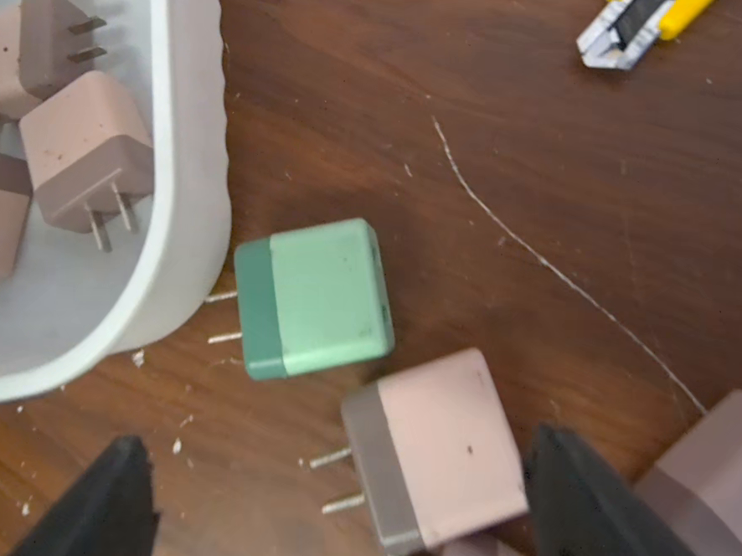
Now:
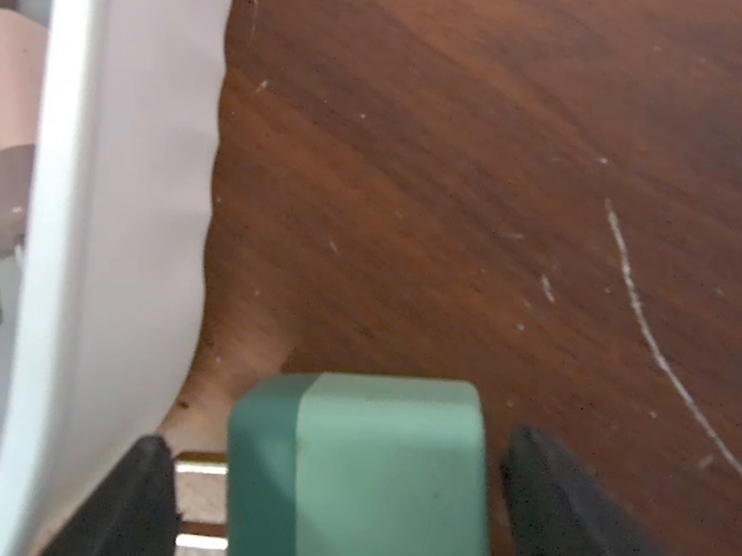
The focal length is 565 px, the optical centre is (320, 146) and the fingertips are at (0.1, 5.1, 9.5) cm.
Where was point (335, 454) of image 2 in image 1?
[292, 252]
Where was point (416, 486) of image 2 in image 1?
[336, 257]
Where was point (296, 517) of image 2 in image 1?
[274, 285]
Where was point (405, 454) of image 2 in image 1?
[328, 244]
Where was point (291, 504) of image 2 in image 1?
[271, 280]
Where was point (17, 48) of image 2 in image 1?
[105, 88]
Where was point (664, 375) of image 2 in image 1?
[474, 201]
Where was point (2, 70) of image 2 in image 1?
[101, 100]
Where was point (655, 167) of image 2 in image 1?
[454, 94]
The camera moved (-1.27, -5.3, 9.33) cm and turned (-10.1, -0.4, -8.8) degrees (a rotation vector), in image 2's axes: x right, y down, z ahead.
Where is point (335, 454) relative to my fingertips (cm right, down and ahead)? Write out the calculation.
Same point in image 1: (292, 252)
Lens distortion: small
Without the rotation = (292, 252) rotated by (10.1, 0.4, 8.8) degrees = (288, 146)
Parallax in y = 146 - 454 = -308 px
Pixels from centre = 146 - 146 = 0 px
Depth = (focal length * move down - pixels from centre * move ahead) / parallax = (565 * (-5.3) - 0 * 9.33) / (-308) = (-2994.5 - 0) / (-308) = -2994.5 / (-308) = 9.7 cm
Right of the camera ~ 0.2 cm
Down from the camera ~ 4.9 cm
Offset = (right, down, depth) - fingertips = (0.2, 4.9, 9.7) - (0.1, 5.1, 9.5) = (0.1, -0.2, 0.2) cm
Between the fingers? yes
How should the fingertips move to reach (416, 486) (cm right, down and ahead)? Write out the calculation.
Same point in image 1: (336, 257)
Lens distortion: small
Without the rotation = (336, 257) rotated by (10.1, 0.4, 8.8) degrees = (330, 158)
Parallax in y = 158 - 486 = -328 px
Pixels from centre = 158 - 146 = 12 px
Depth = (focal length * move down - pixels from centre * move ahead) / parallax = (565 * (-5.3) - 12 * 9.33) / (-328) = (-2994.5 - 111.96) / (-328) = -3106.46 / (-328) = 9.5 cm
Right of the camera ~ 1.6 cm
Down from the camera ~ 5.3 cm
Offset = (right, down, depth) - fingertips = (1.6, 5.3, 9.5) - (0.1, 5.1, 9.5) = (1.5, 0.2, 0.0) cm
Between the fingers? yes
